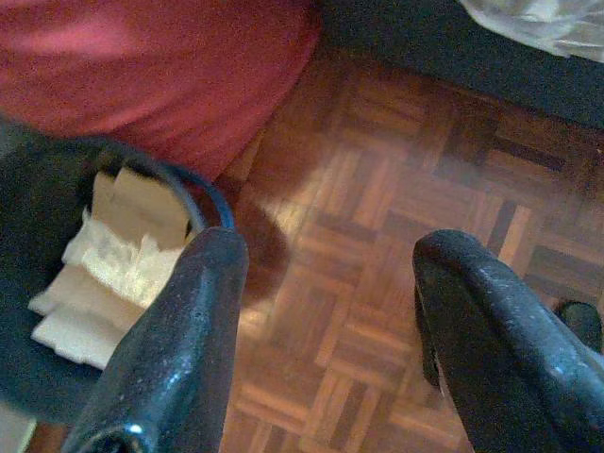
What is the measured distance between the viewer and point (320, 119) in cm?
64.9

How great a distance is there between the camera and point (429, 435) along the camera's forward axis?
62.6cm

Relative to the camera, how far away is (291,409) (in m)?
0.640

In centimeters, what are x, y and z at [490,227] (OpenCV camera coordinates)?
(31.4, 0.3, 62.7)

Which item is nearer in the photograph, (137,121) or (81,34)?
(81,34)

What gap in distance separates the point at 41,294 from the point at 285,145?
1.359 feet

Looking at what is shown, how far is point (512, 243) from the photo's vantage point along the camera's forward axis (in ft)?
2.049

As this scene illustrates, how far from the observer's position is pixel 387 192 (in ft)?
2.098

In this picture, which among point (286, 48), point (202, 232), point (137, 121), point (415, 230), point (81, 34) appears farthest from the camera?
point (415, 230)

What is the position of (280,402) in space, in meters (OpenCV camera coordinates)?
(-0.036, 0.299, 0.641)

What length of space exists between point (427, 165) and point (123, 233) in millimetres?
480

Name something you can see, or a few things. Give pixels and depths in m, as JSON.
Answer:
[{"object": "parquet floor", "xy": [377, 236], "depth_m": 0.639}, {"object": "dark round container", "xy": [37, 284], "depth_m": 0.491}]

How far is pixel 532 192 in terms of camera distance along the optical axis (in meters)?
0.627

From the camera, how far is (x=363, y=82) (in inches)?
25.45

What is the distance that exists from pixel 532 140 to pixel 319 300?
44.9 centimetres

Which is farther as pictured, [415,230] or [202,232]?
[415,230]

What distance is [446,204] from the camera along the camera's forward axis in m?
0.633

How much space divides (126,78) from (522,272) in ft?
2.066
